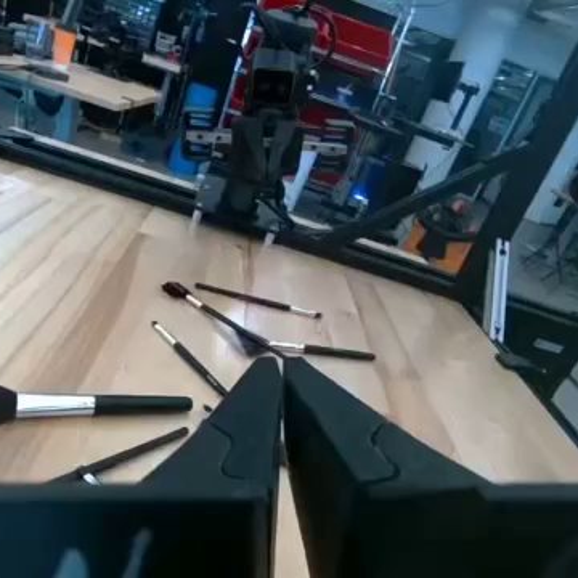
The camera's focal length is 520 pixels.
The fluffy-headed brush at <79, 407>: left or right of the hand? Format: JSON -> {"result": "left"}
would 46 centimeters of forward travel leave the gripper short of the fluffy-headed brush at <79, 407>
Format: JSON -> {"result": false}
